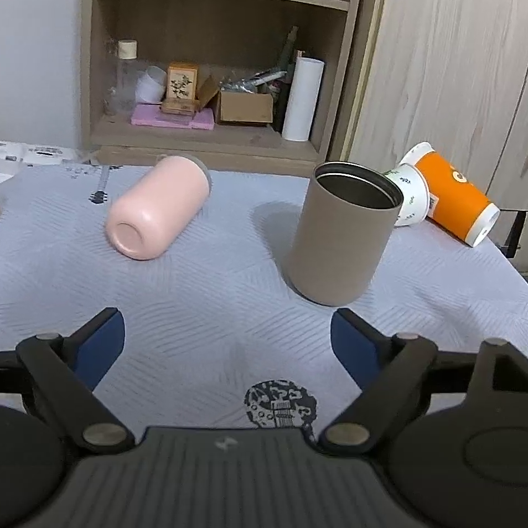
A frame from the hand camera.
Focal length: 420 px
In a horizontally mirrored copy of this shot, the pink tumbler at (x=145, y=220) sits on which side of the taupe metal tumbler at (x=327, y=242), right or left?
right
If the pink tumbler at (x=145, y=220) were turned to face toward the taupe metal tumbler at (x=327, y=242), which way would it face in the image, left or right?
right
